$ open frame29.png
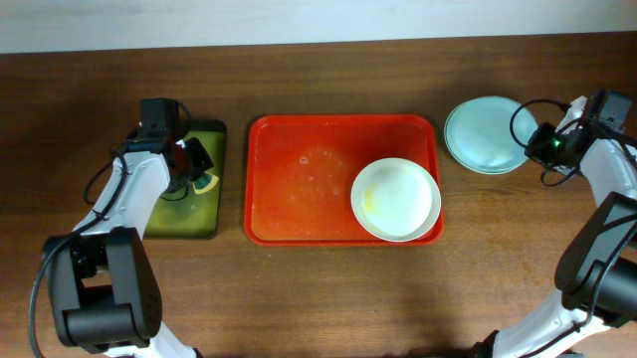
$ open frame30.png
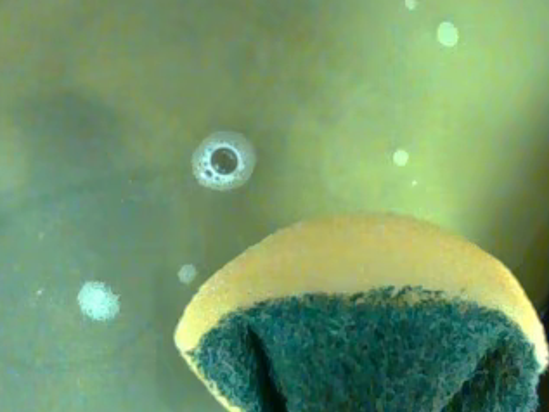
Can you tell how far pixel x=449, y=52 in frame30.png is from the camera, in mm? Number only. 142
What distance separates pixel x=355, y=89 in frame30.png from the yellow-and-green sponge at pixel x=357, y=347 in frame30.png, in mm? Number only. 89
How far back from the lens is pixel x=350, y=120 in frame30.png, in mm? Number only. 142
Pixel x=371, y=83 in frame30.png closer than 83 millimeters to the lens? no
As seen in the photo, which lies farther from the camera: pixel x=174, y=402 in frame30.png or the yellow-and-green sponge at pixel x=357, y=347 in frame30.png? pixel x=174, y=402 in frame30.png
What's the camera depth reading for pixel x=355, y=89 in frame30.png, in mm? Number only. 142
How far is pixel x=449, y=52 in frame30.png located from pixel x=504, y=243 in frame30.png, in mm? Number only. 52
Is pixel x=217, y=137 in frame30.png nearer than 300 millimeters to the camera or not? yes
